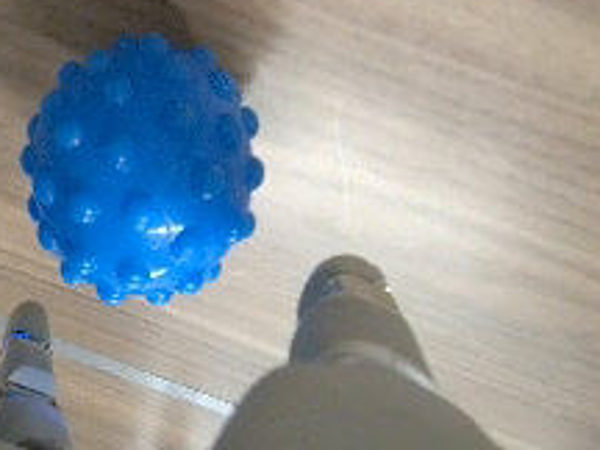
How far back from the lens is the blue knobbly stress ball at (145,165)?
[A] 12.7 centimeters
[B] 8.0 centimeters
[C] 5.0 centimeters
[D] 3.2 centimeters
[A] 12.7 centimeters
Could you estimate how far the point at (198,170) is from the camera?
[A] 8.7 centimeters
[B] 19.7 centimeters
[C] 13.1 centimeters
[C] 13.1 centimeters
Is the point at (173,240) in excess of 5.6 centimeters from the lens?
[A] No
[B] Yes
[B] Yes
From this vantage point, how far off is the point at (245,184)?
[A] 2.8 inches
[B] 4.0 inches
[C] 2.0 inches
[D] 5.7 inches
[D] 5.7 inches
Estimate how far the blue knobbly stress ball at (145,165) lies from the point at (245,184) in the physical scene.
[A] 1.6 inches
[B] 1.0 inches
[B] 1.0 inches
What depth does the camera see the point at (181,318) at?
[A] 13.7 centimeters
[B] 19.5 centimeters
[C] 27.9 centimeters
[C] 27.9 centimeters
